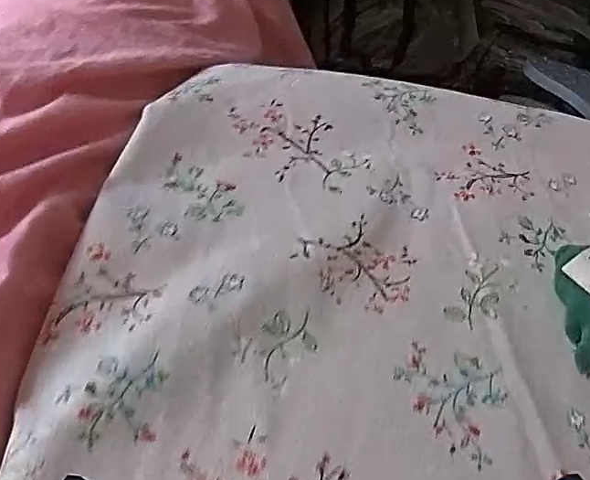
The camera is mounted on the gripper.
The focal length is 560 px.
the point at (17, 59) depth (from camera) ... 298 millimeters.
the point at (310, 27) depth (from camera) ... 1188 millimeters.
the point at (527, 416) depth (from camera) ... 198 millimeters.
the point at (466, 18) depth (from camera) ... 1196 millimeters.
the point at (418, 20) depth (from camera) ... 1170 millimeters.
the point at (378, 87) depth (from camera) ... 343 millimeters.
measured depth of the point at (305, 169) ... 294 millimeters.
point-to-point distance the point at (378, 87)–the point at (17, 59) ... 222 millimeters.
